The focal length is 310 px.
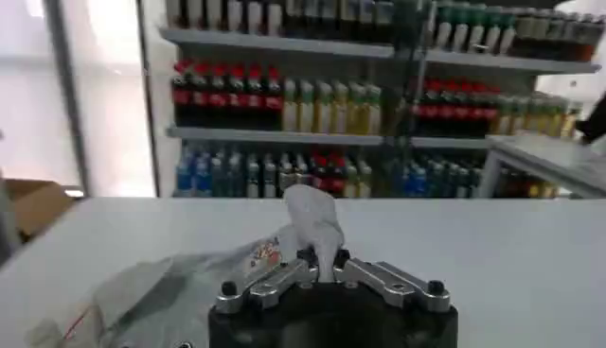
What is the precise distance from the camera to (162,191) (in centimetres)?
123.3

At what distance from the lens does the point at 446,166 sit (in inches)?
57.94

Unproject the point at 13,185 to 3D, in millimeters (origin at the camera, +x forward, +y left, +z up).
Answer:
(1741, 1629, -45)

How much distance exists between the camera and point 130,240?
0.408 meters

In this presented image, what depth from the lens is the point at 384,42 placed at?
4.175 feet

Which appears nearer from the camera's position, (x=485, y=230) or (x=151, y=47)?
(x=485, y=230)

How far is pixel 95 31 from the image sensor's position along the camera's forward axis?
64.16 inches

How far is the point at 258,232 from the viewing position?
0.452 metres

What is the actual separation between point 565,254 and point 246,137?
3.433 feet

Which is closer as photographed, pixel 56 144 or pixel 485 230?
pixel 485 230

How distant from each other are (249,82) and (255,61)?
0.989ft

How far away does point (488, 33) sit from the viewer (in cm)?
129.8

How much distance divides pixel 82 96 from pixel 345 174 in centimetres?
152.0

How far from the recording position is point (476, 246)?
46.2cm

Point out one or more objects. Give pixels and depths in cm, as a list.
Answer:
- shirt (161, 288): 30.8 cm

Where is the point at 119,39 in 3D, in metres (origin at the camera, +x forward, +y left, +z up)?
(1.659, 0.987, 0.743)

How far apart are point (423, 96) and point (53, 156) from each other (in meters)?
2.059

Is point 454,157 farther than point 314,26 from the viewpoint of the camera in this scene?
Yes
